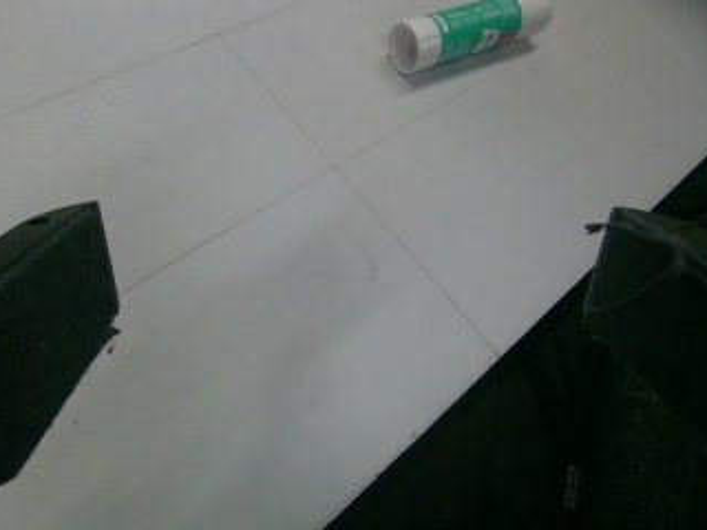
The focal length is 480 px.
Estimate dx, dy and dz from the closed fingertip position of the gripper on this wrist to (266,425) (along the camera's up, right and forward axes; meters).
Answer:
(-0.060, -0.027, 0.057)

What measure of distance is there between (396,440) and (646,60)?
0.944 feet

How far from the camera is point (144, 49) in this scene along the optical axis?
0.22 m

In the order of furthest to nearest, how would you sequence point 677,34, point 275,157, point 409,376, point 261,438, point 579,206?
point 677,34, point 579,206, point 275,157, point 409,376, point 261,438

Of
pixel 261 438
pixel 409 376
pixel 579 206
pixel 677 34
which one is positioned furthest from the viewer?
pixel 677 34

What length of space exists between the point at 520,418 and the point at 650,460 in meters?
0.05

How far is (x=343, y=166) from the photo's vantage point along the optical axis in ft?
0.72

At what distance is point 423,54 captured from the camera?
0.24 meters

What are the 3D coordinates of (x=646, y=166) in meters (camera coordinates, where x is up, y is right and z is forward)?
(0.053, 0.158, 0.271)

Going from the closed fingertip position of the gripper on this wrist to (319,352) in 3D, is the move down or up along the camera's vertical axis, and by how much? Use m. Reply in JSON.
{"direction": "down", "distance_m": 0.037}

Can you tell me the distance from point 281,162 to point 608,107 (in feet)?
0.64

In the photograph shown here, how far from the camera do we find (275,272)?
18.9 cm

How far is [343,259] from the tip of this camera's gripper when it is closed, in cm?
9.2

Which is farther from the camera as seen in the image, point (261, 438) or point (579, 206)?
point (579, 206)

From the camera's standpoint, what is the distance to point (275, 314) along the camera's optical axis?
182 mm

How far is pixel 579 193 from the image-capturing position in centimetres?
25.0

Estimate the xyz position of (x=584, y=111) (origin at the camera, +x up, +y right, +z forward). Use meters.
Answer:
(0.086, 0.128, 0.277)

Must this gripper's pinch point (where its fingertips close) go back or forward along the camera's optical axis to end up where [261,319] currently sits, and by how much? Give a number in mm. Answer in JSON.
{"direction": "forward", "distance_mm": 72}

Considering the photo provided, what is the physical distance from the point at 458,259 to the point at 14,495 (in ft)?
0.60

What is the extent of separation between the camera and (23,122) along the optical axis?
0.19 metres

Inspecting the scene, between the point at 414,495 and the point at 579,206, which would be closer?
the point at 414,495

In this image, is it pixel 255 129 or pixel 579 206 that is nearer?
pixel 255 129

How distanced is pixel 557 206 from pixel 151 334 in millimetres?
196

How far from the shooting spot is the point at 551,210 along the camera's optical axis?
0.24 m

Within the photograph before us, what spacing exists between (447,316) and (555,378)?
63mm

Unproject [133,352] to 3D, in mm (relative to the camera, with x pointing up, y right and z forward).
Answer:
(-31, -77, 163)

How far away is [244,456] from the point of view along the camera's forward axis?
0.521ft
